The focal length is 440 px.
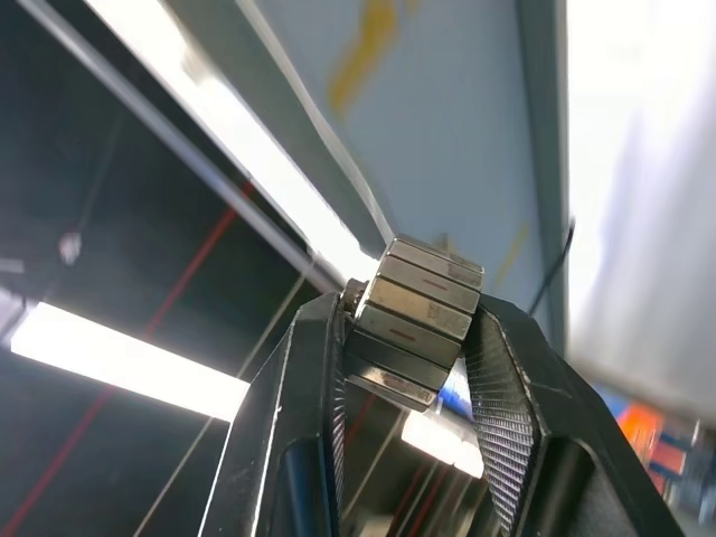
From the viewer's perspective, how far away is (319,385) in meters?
0.07

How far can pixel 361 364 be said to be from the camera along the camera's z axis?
9.7 centimetres

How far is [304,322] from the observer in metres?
0.08

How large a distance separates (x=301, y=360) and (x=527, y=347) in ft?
0.12

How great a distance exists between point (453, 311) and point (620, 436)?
0.120ft

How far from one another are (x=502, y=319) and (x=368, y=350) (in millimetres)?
29

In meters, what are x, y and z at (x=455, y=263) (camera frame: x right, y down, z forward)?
(0.023, -0.002, 0.098)

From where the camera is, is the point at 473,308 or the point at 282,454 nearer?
the point at 282,454

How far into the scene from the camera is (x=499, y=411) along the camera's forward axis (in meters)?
0.07

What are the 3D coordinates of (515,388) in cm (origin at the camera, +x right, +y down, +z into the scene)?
(2.6, 1.8, 6.9)

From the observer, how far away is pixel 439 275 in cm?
9.4

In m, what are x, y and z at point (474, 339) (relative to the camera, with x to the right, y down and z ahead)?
(0.026, 0.014, 0.092)

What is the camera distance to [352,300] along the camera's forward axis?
0.10 meters

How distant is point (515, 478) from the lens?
0.07 meters

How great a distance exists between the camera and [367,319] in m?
0.09

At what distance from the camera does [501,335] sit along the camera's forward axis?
0.255 feet

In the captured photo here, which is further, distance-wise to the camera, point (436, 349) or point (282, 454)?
point (436, 349)

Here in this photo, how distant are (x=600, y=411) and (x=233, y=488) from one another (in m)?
0.05

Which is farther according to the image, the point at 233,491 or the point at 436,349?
the point at 436,349
